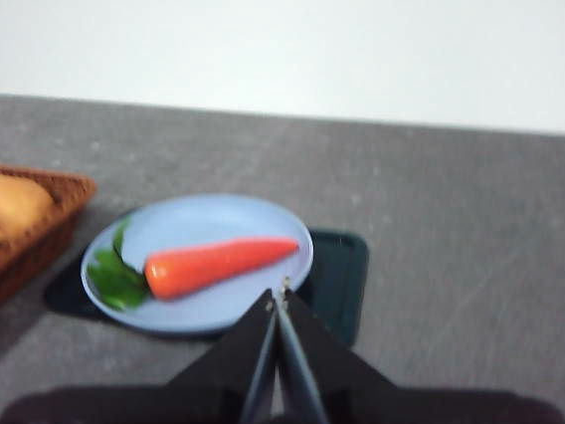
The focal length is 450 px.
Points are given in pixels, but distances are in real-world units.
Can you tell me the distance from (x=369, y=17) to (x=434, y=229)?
371 millimetres

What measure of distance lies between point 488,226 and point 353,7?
393 millimetres

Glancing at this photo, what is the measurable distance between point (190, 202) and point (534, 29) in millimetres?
532

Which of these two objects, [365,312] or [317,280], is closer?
[365,312]

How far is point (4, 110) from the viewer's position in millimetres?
831

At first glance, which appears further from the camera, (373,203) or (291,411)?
(373,203)

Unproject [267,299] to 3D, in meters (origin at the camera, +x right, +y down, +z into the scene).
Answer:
(-0.004, 0.023, 0.120)

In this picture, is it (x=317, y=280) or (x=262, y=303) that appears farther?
(x=317, y=280)

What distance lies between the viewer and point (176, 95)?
820 millimetres

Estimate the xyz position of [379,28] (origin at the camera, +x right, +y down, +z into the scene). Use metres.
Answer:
(0.145, -0.275, 0.678)

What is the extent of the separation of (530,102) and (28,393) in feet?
2.357

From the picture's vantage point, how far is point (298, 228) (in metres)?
0.427

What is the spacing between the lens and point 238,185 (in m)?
0.563

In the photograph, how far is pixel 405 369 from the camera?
32.0 centimetres

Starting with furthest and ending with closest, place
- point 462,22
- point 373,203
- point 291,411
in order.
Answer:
1. point 462,22
2. point 373,203
3. point 291,411

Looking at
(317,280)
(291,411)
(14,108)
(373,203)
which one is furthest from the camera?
(14,108)

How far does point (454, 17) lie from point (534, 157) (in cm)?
22.8

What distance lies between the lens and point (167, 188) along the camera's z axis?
55.8 centimetres

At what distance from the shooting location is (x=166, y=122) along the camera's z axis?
76.1cm

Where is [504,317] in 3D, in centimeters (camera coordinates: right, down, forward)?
(17.8, 8.4, 36.3)

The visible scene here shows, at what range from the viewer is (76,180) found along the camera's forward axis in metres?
0.446

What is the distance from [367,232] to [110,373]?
0.274m

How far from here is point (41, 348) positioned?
340 mm
